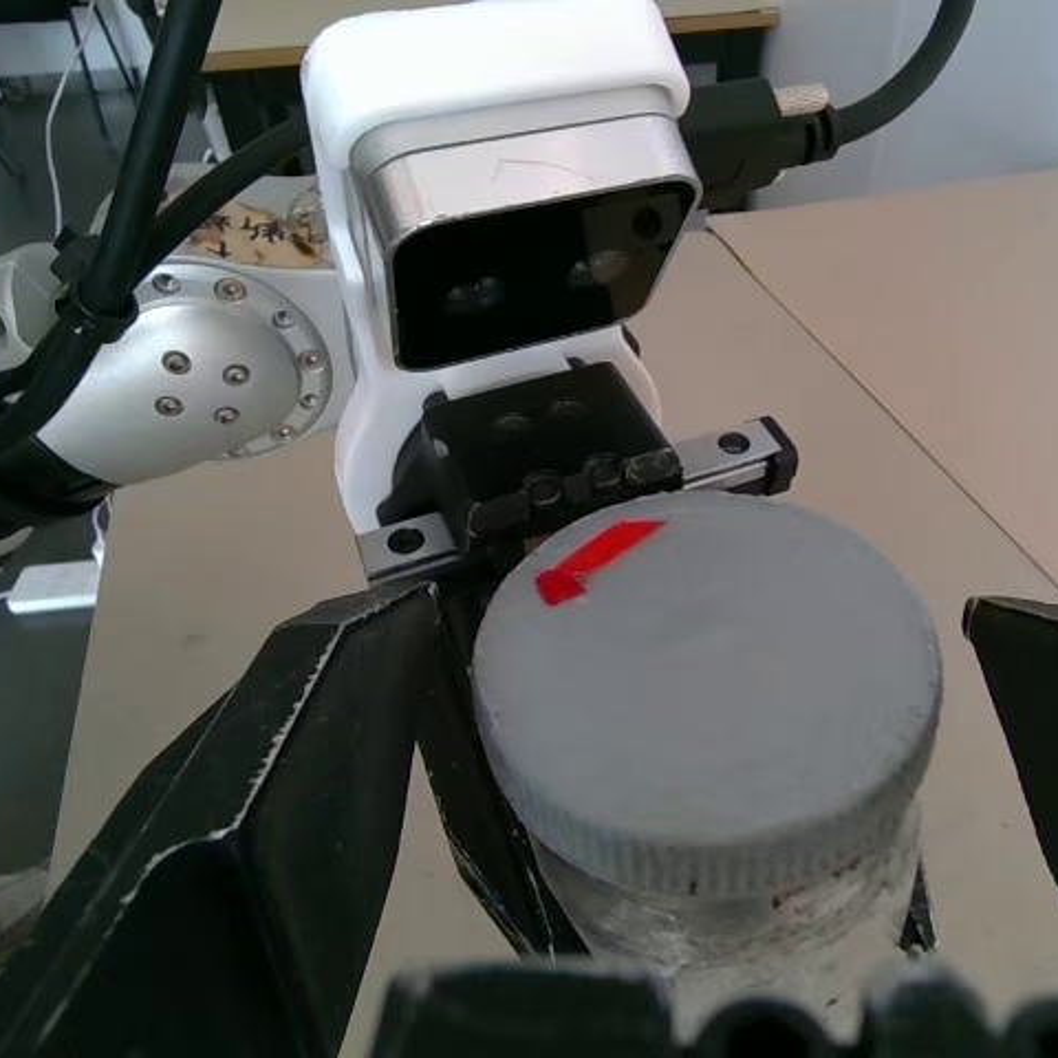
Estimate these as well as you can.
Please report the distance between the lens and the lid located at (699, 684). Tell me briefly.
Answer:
Around 3.3 inches.
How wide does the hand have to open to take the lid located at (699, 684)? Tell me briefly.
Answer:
Something like 1.8 inches.
